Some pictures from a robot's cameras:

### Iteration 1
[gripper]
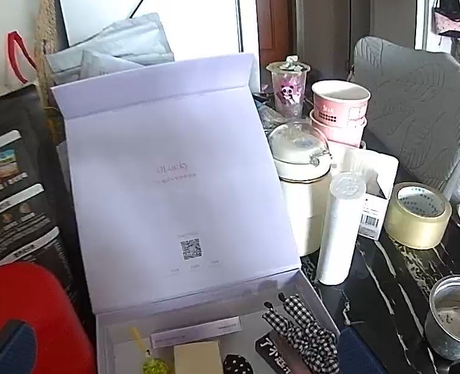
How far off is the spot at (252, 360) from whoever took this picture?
around 13.8 in

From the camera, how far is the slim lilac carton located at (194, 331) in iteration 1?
around 13.1 in


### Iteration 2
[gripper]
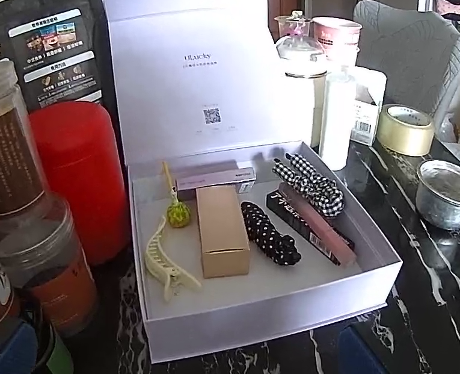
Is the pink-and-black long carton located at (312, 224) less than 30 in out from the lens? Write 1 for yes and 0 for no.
1

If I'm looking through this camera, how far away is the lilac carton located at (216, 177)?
around 16.2 in


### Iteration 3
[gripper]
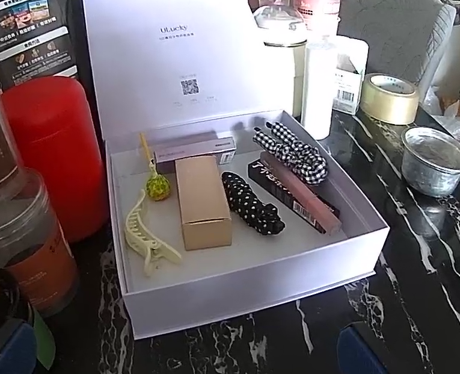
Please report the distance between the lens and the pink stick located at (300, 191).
around 14.3 in

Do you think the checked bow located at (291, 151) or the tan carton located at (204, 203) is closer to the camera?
the tan carton

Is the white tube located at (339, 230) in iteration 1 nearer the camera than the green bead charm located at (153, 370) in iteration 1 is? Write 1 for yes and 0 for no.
0

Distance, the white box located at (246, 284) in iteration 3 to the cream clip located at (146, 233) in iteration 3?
around 4.5 in

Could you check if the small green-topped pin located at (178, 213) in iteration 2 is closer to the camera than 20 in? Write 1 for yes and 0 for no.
1

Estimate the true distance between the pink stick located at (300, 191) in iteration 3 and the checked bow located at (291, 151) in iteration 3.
around 2.1 in

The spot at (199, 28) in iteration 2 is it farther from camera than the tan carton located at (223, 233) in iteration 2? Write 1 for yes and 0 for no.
1

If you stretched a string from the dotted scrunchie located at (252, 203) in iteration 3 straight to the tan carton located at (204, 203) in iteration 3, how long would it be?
around 1.9 in

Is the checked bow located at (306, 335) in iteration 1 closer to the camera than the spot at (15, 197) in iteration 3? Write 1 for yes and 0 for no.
0

